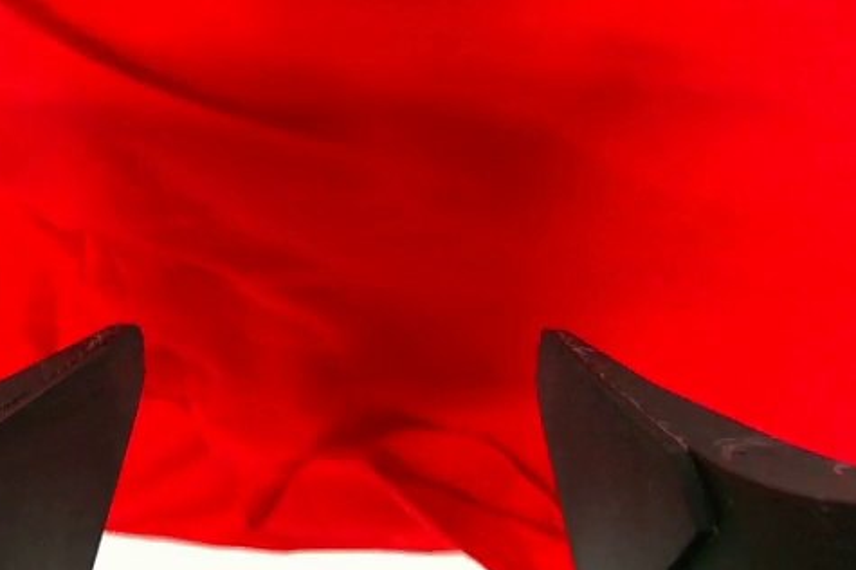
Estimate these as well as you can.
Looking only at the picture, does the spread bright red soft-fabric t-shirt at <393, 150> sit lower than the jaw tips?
No.

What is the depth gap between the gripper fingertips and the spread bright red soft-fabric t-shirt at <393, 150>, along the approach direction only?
About 0.047 m.

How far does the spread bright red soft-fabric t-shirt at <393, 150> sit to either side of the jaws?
Right by 0.013 m.

